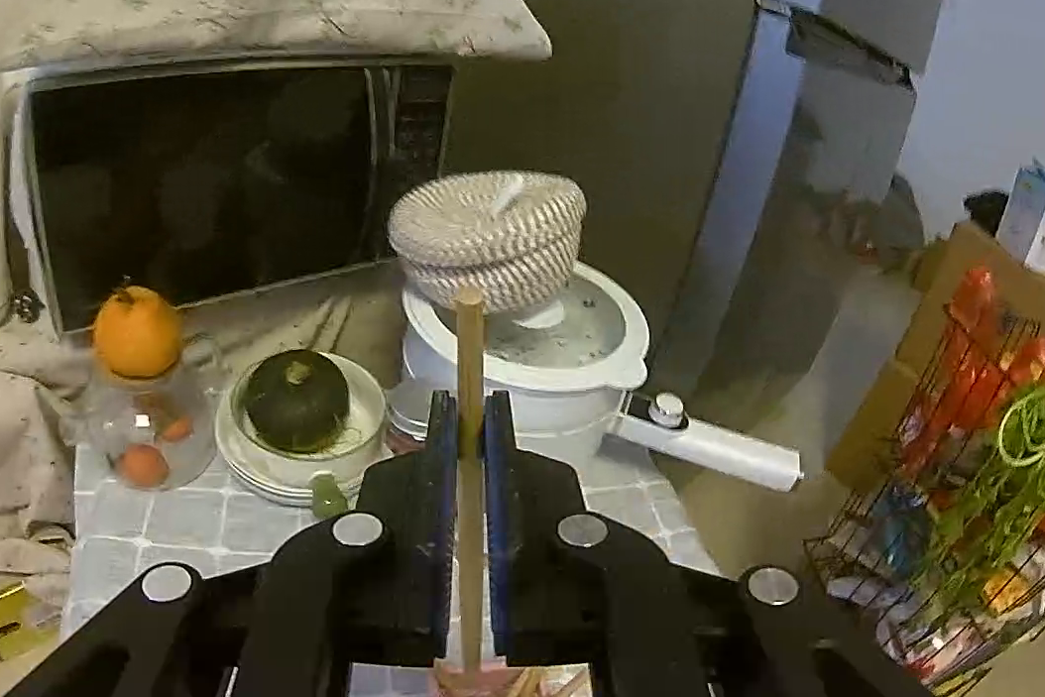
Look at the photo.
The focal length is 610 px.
The woven basket width (cm)? No need to be exact. 16
Distance of the woven basket from the lens (cm)? No need to be exact. 49
